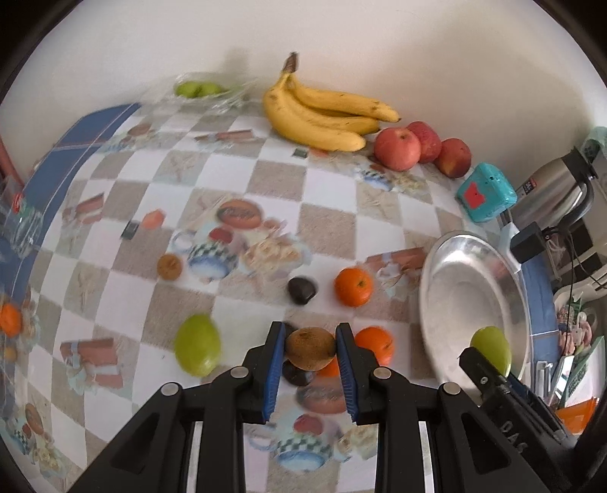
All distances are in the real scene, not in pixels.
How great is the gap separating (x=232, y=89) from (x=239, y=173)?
190mm

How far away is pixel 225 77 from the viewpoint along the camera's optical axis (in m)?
0.31

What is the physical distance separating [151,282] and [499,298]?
0.46 meters

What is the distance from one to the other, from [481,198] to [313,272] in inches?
12.27

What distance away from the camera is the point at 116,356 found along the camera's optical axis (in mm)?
156

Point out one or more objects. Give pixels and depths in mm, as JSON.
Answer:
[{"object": "checkered table", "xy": [235, 159], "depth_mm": 275}, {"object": "small brown round kiwi", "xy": [310, 348], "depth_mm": 107}]

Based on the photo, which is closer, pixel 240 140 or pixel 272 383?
pixel 272 383

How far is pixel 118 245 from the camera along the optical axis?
201mm

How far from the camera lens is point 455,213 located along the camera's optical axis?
1.062ft

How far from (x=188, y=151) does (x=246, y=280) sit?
21.3cm

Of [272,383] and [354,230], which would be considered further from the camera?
[354,230]

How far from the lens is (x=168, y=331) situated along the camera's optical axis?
0.18 metres

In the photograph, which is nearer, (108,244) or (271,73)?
(108,244)

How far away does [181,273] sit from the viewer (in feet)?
0.68

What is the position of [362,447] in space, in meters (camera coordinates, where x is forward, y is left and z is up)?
(0.167, -0.052, -0.170)

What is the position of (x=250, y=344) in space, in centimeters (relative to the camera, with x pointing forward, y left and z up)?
(19.4, 5.0, -6.8)

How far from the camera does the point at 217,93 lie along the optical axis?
308mm

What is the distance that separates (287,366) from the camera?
6.88 inches
